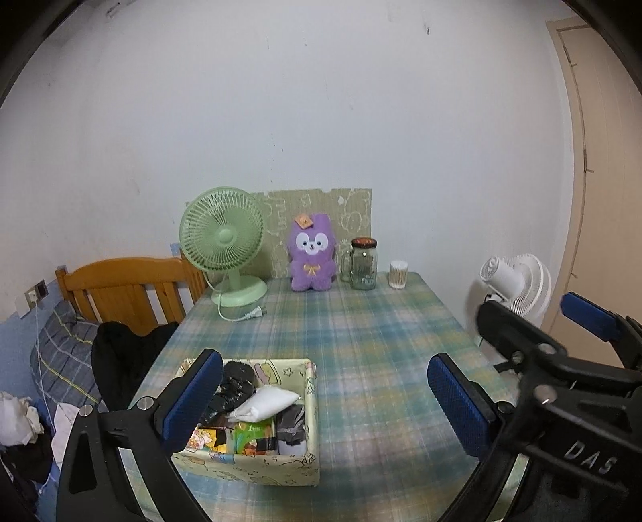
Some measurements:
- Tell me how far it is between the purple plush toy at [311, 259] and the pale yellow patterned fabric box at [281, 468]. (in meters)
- About 0.545 meters
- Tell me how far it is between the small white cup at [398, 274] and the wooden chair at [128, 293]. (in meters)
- About 1.002 meters
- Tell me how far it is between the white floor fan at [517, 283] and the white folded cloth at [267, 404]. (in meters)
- About 0.824 meters
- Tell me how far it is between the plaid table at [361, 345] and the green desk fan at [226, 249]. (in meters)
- About 0.369 meters
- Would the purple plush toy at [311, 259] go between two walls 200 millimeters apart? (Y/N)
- Y
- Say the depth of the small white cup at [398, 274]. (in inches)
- About 27.2 inches
